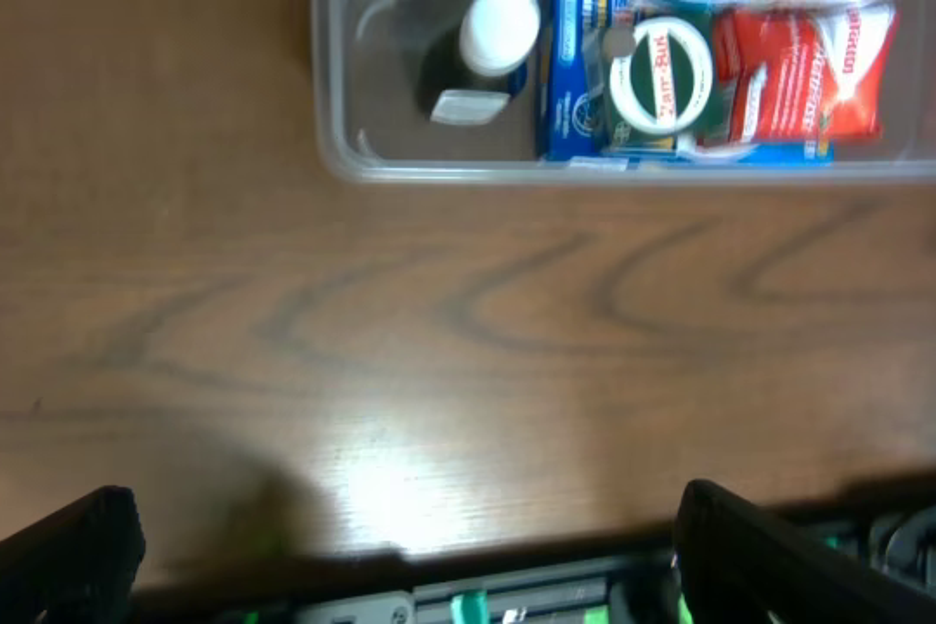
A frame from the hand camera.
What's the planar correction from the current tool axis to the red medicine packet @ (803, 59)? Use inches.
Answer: Right by 8.1 inches; up by 2.5 inches
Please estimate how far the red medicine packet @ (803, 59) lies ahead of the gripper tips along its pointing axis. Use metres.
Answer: ~0.237 metres
